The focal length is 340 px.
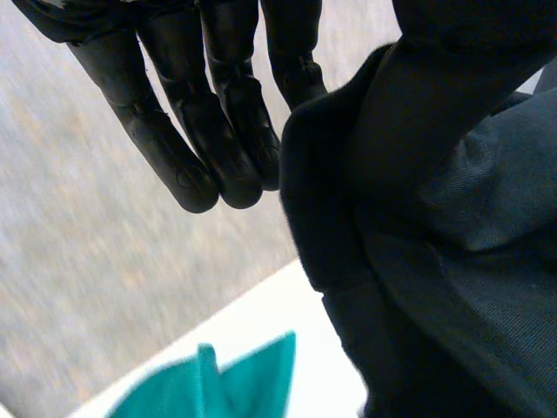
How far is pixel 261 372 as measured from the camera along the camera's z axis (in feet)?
1.233

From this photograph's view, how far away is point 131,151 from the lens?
0.531 metres

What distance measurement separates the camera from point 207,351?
424mm

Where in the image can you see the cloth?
[470,262]

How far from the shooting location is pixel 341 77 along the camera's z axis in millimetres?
677
